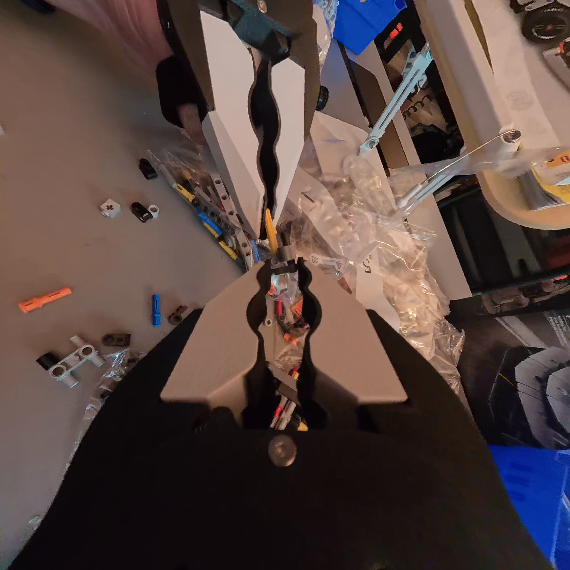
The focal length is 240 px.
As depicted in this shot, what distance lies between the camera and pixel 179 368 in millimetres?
70

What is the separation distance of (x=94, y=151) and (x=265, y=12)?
0.522ft

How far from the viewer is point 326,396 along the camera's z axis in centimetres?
7.1

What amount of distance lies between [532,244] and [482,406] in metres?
0.942

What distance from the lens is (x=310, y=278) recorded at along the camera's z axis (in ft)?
0.376

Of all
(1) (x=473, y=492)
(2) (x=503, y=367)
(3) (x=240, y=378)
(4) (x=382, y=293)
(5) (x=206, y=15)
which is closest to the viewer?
(1) (x=473, y=492)

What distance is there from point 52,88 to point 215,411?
0.274 m

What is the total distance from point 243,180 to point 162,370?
0.100m

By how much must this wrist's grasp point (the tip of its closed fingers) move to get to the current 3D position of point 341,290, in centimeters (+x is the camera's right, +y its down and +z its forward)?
(2.4, 1.7, -4.7)

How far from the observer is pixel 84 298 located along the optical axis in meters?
0.161

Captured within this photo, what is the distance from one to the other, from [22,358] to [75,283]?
0.165 ft

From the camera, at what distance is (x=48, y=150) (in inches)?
6.78

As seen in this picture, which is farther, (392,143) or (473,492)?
(392,143)

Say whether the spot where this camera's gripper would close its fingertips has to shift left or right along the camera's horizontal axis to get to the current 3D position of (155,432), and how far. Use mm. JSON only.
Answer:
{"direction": "left", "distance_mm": 31}

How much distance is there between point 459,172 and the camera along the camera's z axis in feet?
0.714

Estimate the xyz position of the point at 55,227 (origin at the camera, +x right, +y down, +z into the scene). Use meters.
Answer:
(-0.156, -0.039, 0.163)

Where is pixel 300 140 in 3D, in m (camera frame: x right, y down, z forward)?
(0.009, -0.088, 0.146)

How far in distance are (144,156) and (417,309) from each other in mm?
361

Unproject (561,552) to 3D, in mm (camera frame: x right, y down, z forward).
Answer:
(349, 337, 302)

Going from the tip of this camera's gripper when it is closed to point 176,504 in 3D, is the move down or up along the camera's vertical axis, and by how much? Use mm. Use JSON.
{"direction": "down", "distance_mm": 54}

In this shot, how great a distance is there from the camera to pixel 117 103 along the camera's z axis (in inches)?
8.22

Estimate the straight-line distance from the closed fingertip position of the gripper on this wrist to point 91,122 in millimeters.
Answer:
199

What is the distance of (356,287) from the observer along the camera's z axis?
269 mm

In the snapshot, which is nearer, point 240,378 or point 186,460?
point 186,460

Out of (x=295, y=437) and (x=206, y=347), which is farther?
(x=206, y=347)

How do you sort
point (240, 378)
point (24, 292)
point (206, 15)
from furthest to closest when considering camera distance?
1. point (24, 292)
2. point (206, 15)
3. point (240, 378)

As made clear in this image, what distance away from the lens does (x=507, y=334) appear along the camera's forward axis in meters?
0.338
